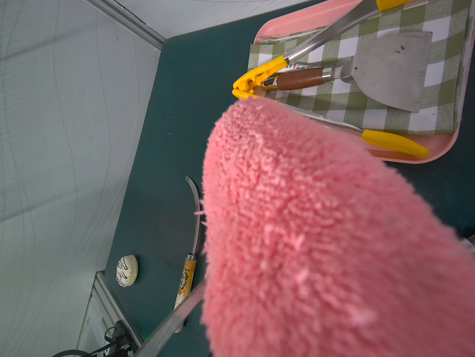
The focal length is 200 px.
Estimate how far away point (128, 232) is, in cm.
58.8
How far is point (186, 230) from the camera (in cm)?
44.2
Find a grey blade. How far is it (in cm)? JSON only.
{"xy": [388, 65], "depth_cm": 24.3}
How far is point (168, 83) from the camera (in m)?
0.601
